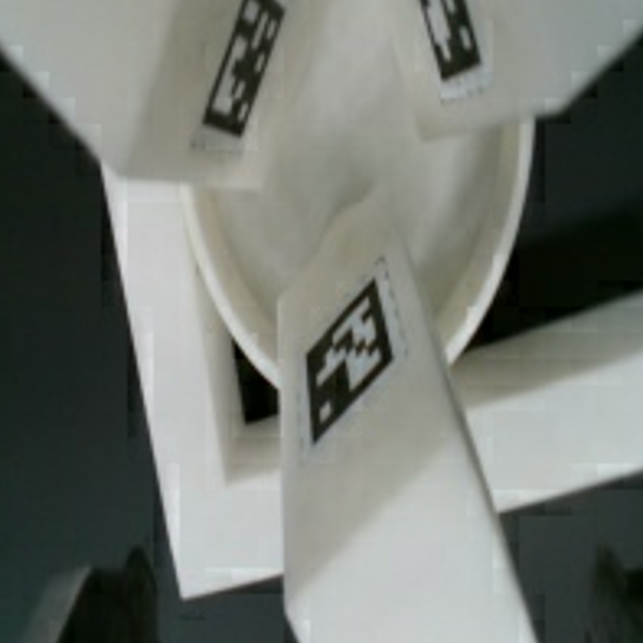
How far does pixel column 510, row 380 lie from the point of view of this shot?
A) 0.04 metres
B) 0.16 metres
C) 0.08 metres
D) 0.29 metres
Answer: B
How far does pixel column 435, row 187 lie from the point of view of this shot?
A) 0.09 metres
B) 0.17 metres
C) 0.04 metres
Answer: B
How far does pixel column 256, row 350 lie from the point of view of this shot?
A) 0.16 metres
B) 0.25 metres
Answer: A
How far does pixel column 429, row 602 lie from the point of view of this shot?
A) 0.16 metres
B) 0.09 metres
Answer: B
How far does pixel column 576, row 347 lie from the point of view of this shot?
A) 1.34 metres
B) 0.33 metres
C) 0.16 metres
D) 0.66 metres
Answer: C
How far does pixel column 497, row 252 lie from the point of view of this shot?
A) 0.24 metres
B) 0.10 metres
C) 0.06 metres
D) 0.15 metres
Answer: D
